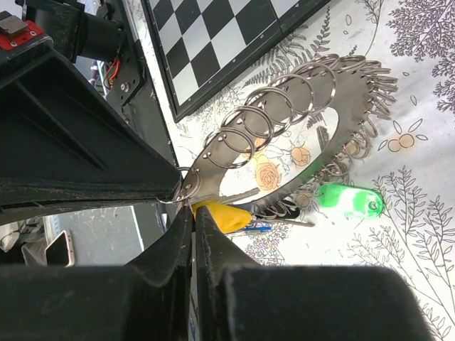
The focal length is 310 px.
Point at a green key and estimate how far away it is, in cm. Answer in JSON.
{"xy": [358, 202], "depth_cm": 23.2}
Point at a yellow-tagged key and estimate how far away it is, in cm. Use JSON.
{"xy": [234, 219], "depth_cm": 17.2}
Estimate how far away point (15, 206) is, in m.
0.123
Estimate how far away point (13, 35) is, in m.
0.117
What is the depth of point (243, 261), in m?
0.082
